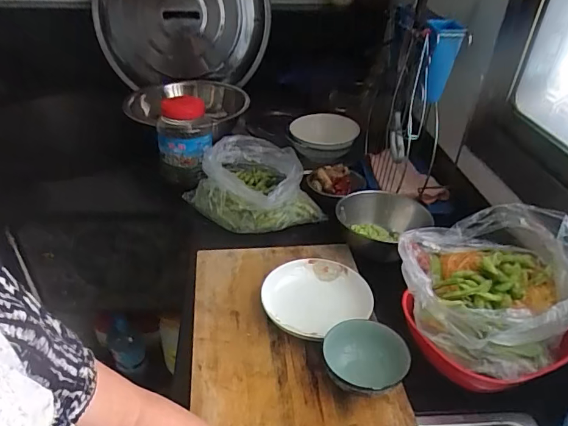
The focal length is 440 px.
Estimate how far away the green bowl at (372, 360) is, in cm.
60.2
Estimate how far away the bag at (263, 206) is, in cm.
92.7
